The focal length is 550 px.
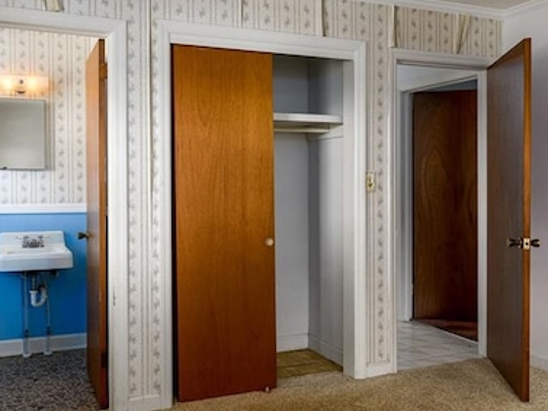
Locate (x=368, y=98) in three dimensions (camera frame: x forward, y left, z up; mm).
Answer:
(3592, -590, 686)

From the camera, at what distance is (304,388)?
3.37 metres

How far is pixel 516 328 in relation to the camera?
3.43m

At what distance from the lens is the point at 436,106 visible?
540 cm

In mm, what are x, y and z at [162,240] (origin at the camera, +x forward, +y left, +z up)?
(2964, 614, -191)

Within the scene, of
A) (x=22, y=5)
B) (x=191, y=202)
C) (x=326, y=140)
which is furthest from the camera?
(x=326, y=140)

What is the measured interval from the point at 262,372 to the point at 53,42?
9.04 feet

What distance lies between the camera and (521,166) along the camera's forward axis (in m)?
3.35

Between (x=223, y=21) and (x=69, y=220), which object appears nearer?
(x=223, y=21)

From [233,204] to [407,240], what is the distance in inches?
108

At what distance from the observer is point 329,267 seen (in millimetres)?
3932

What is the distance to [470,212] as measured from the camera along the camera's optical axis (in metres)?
5.50

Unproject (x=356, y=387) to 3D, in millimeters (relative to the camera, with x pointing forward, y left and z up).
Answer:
(3439, -485, -1089)

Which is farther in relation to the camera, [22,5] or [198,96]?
[198,96]

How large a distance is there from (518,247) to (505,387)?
87cm

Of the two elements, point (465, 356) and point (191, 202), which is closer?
point (191, 202)

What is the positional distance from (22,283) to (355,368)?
2.38 meters

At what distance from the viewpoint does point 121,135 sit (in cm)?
283

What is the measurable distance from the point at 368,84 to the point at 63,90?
2.20 metres

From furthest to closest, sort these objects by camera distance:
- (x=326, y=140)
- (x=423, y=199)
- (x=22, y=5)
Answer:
(x=423, y=199) → (x=326, y=140) → (x=22, y=5)

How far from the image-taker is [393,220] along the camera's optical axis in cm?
373

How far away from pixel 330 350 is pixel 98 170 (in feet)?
6.77

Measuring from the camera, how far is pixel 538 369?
3.95 metres
